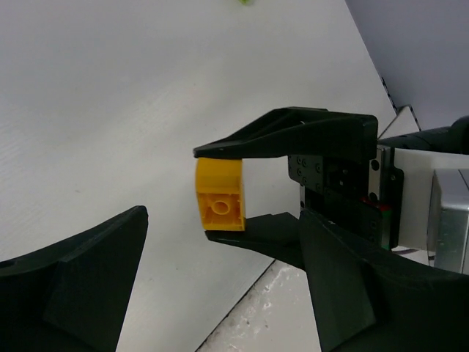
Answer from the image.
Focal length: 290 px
What is the forward (approach-axis) distance from the jaw tips to the orange-yellow lego at (x=218, y=177), in cm? A rough figure will do. Format: JSON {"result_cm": 4}
